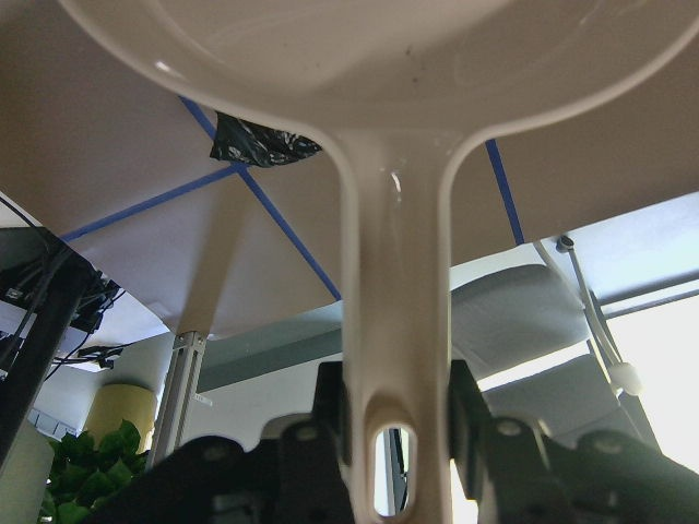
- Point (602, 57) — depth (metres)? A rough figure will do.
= 0.17
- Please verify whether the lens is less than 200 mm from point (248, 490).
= yes
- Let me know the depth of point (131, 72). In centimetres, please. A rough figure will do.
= 43
